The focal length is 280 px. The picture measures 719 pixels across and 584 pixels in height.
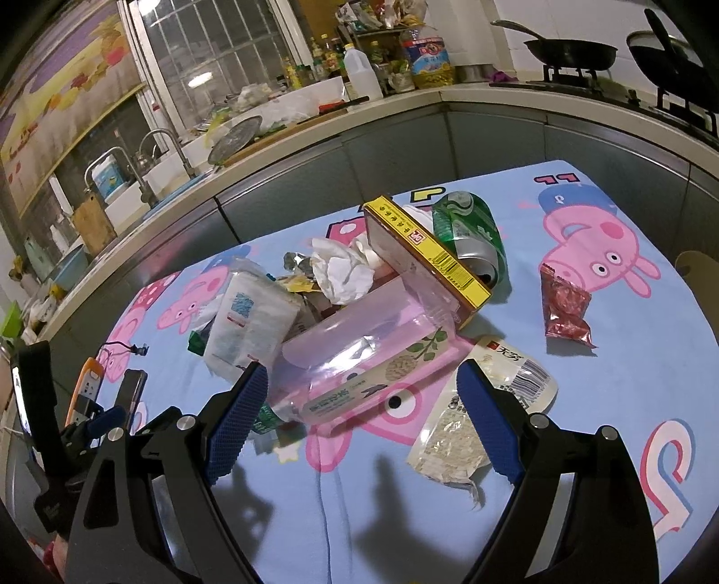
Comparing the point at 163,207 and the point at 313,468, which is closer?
the point at 313,468

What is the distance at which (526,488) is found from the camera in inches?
1.73

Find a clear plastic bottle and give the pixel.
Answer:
[360,355]

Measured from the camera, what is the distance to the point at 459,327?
0.689ft

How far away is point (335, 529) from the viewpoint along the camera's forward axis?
0.144 metres

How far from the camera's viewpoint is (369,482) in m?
0.164

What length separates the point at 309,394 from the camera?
177 millimetres

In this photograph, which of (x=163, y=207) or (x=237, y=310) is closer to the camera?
(x=237, y=310)

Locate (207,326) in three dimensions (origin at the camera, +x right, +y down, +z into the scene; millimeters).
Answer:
(-168, 35, 269)

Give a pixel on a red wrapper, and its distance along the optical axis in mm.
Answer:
(564,310), 175 mm

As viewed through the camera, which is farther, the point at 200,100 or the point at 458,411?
the point at 200,100

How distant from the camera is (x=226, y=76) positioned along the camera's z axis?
869mm

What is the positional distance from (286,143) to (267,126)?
454 mm

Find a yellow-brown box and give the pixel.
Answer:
[427,256]

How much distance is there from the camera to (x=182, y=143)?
34.55 inches

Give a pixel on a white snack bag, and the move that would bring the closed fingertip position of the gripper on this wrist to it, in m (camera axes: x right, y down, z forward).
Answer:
(449,442), offset (0.056, 0.060, 0.027)

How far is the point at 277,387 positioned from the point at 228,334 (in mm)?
61

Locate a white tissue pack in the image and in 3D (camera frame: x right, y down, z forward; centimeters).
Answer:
[247, 315], at (-8.9, 1.6, 20.5)

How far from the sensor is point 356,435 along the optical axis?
192mm

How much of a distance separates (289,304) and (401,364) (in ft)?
0.309

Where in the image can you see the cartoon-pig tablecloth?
[629, 360]

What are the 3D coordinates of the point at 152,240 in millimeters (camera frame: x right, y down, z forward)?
(-567, -146, 585)

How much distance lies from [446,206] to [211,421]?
237mm
